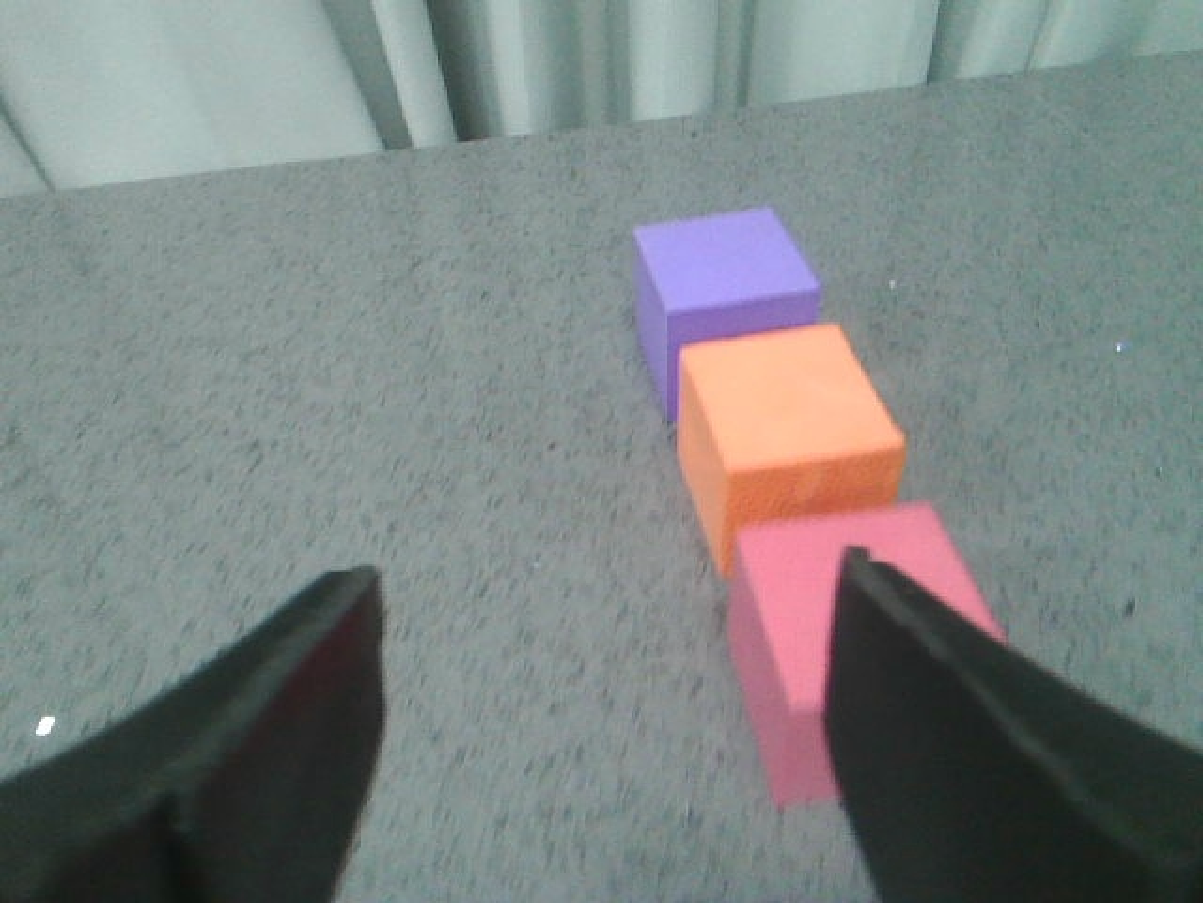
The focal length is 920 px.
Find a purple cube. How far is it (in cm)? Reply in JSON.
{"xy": [728, 273], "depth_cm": 36.2}
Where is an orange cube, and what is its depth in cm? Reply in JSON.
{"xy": [786, 433], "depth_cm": 29.7}
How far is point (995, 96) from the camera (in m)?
0.58
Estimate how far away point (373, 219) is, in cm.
51.8
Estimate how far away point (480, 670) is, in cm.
30.6
